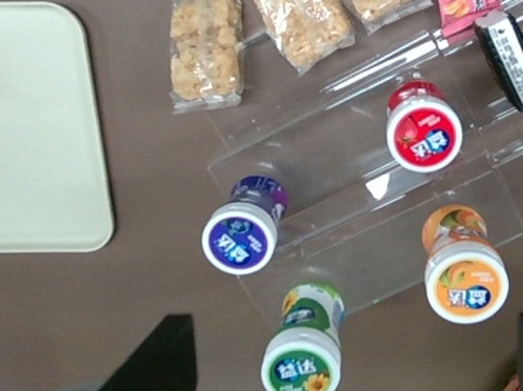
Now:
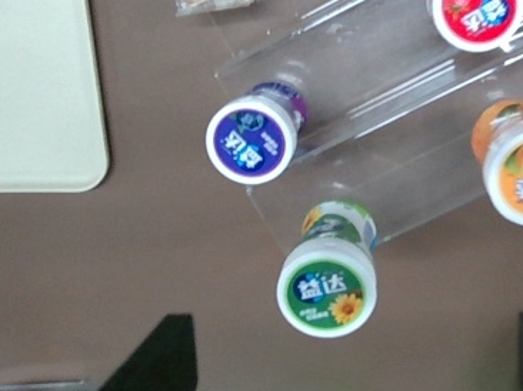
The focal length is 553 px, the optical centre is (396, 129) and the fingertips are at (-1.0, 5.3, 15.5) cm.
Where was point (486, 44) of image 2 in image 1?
[431, 167]
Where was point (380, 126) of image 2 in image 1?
[347, 223]
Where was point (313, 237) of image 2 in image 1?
[290, 326]
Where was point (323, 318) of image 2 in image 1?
out of view
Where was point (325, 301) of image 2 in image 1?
[299, 380]
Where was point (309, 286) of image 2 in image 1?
[287, 368]
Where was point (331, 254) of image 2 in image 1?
[304, 345]
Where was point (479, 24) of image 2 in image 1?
[425, 152]
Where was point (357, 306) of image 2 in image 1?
[325, 383]
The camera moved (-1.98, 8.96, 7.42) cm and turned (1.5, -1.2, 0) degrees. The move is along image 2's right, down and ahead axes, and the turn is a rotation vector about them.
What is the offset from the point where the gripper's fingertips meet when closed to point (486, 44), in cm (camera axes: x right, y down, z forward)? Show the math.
In image 1: (431, 167)
Lens distortion: small
With the camera's turn undone = (431, 167) rotated by (-1.5, 1.2, 0) degrees = (443, 182)
Shift in y = 182 − 44 = 138 px
Pixels from centre = 182 − 129 = 53 px
Depth = (focal length × move down − pixels from centre × move ahead) ÷ shift = (553 × 8.96 − 53 × 7.42) ÷ 138 = (4954.88 − 393.26) ÷ 138 = 4561.62 ÷ 138 = 33.1 cm
Right of the camera = (x − centre x) × depth ÷ focal length = (486 − 396) × 33.1 ÷ 553 = 5.4 cm
Down from the camera = (y − centre y) × depth ÷ focal length = (44 − 129) × 33.1 ÷ 553 = -5.1 cm
Offset = (right, down, depth) − fingertips = (5.4, -5.1, 33.1) − (-1.0, 5.3, 15.5) = (6.4, -10.4, 17.6) cm
If I closed now, would that point be between the fingertips? no
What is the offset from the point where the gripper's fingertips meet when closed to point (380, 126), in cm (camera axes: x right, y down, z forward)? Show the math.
In image 1: (347, 223)
Lens distortion: small
With the camera's turn undone = (347, 223) rotated by (-1.5, 1.2, 0) degrees = (358, 238)
Shift in y = 238 − 126 = 112 px
Pixels from centre = 238 − 129 = 109 px
Depth = (focal length × move down − pixels from centre × move ahead) ÷ shift = (553 × 8.96 − 109 × 7.42) ÷ 112 = (4954.88 − 808.78) ÷ 112 = 4146.1 ÷ 112 = 37.0 cm
Right of the camera = (x − centre x) × depth ÷ focal length = (380 − 396) × 37.0 ÷ 553 = -1.1 cm
Down from the camera = (y − centre y) × depth ÷ focal length = (126 − 129) × 37.0 ÷ 553 = -0.2 cm
Offset = (right, down, depth) − fingertips = (-1.1, -0.2, 37.0) − (-1.0, 5.3, 15.5) = (-0.1, -5.5, 21.5) cm
If I closed now, would that point be between the fingertips? no
